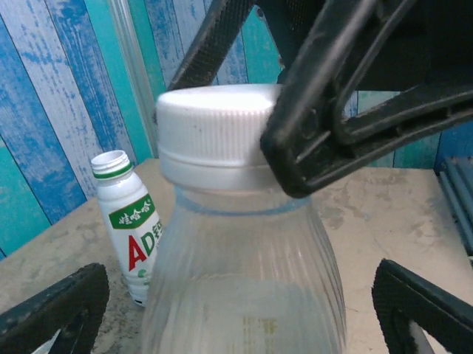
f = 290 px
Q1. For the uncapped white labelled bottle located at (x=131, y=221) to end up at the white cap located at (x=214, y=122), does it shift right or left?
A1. Right.

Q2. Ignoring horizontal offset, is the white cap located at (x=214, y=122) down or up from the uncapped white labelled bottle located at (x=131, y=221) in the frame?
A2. Up.

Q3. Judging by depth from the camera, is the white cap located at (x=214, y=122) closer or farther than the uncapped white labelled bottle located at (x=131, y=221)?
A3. Closer.

